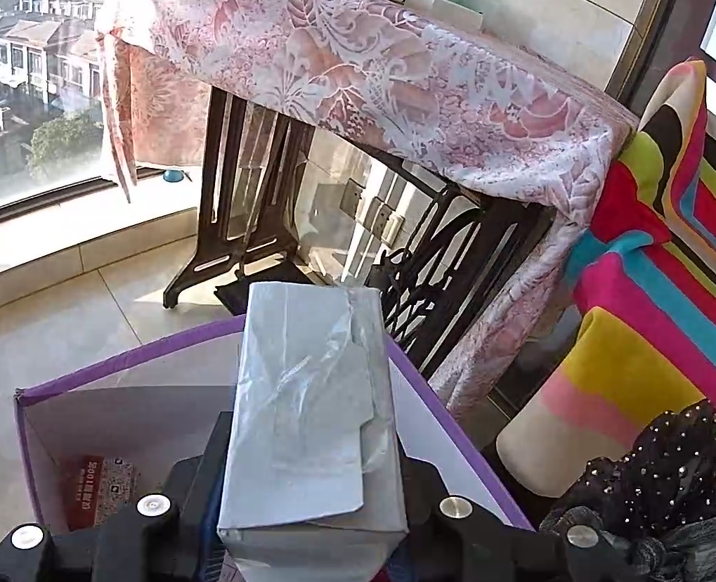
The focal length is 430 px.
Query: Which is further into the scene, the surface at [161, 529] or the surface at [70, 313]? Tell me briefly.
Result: It would be the surface at [70, 313].
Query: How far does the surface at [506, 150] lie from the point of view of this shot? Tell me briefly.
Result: Maybe 0.293 m.
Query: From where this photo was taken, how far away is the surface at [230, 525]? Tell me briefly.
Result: The camera is 0.066 m from the surface at [230, 525].
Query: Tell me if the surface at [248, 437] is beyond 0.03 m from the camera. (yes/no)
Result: yes
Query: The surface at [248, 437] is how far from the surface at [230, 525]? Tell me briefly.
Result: roughly 0.018 m
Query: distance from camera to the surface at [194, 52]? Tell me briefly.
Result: Somewhere near 0.459 m.
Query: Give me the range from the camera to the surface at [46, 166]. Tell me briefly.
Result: It's 0.863 m away.
